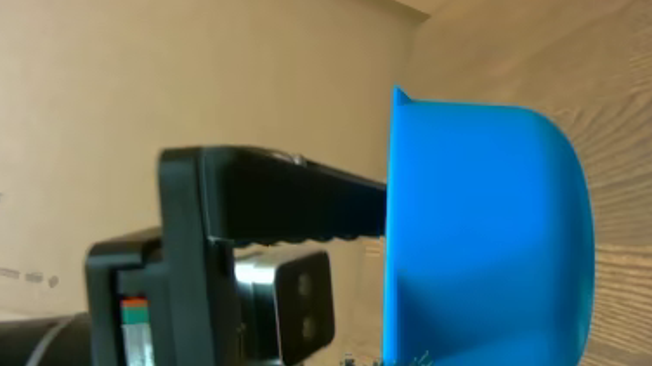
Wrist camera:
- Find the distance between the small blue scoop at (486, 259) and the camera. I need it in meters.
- 0.103m
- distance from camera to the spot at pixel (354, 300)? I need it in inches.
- 36.6in
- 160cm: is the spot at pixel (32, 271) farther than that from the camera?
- no
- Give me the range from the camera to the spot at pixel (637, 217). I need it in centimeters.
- 37.8cm
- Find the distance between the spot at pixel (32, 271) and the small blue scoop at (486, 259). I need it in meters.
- 0.826m
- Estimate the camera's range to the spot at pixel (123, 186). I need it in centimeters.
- 84.9cm
